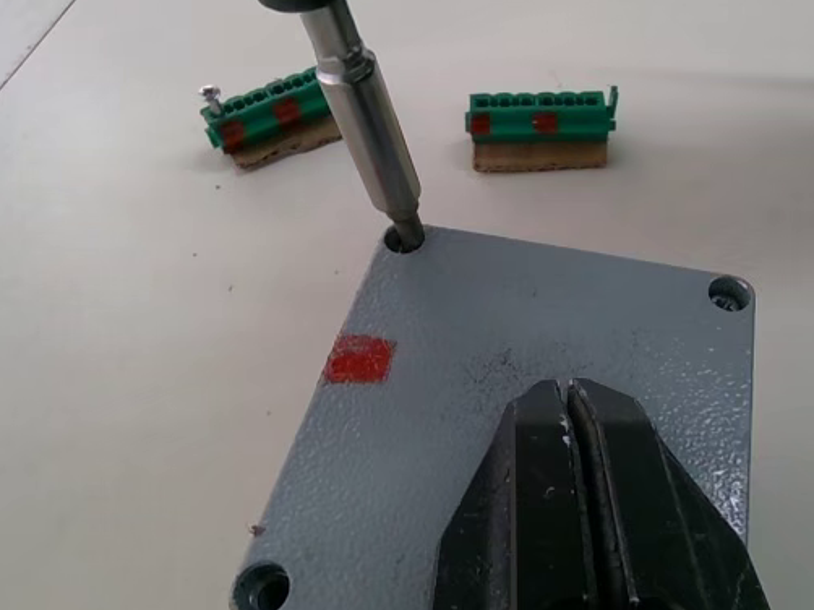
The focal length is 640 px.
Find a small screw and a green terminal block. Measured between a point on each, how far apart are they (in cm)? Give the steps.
Small screw: pixel (208, 91), depth ≈ 18.8 cm
Green terminal block: pixel (281, 107), depth ≈ 19.8 cm
Offset across the image ≈ 1.8 cm
Depth offset = 19.8 - 18.8 = 1.0 cm
Total distance = √(offset across the image² + depth offset²) = √(1.8² + 1.0²) = 2.1 cm
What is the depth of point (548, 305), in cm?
11.0
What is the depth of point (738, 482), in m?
0.088
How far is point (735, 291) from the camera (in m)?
0.109
